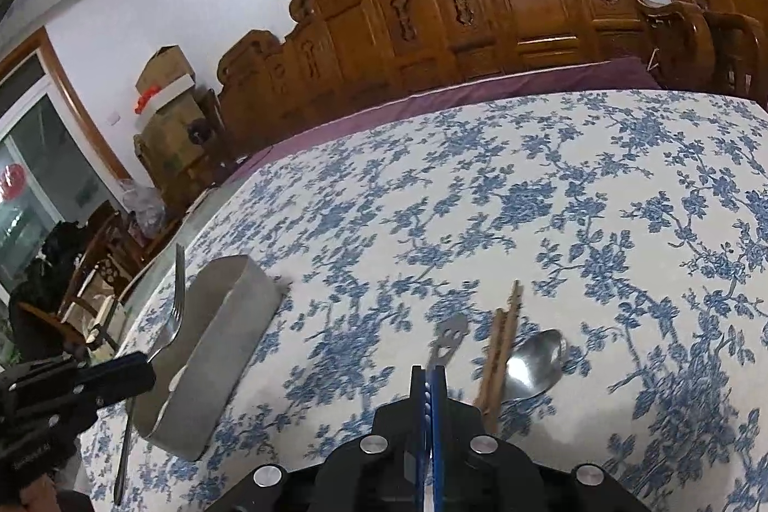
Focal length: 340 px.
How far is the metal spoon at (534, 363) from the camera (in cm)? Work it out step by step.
True size ≈ 3.7 cm
Endpoints: (530, 398), (539, 331)
Apparent size = √((539 − 530)² + (398 − 331)²) = 68 px
Distance = focal length × true size / apparent size = 340 × 3.7 / 68 = 18.5 cm
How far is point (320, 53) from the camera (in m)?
1.118
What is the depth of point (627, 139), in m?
0.287
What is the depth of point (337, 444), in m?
0.196
